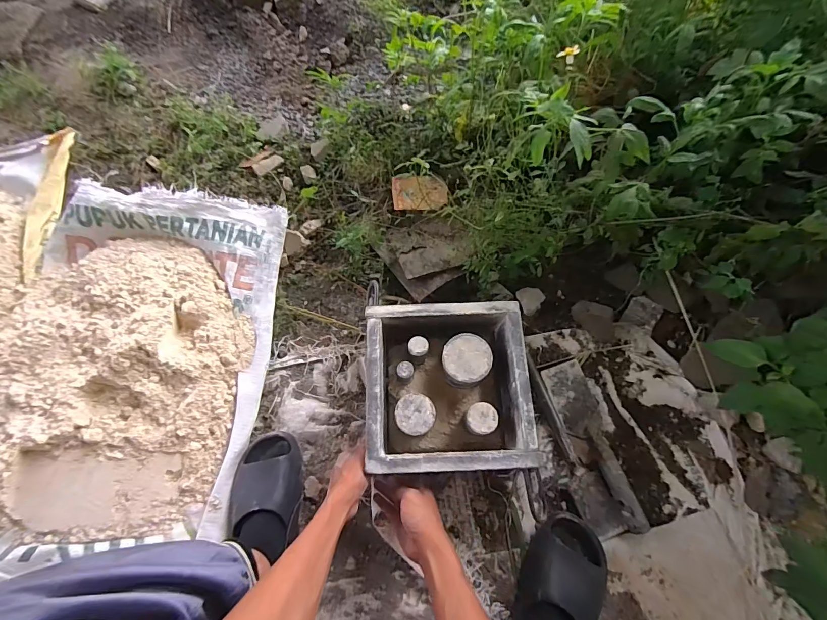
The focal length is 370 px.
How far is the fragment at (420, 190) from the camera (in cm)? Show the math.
Edge pixels: (391, 192), (448, 192)
Real span ≈ 11.7 cm
Span in pixels = 448 - 391 = 57 px
Depth = focal length * real span / span in pixels = 370 * 11.7 / 57 = 75.9 cm
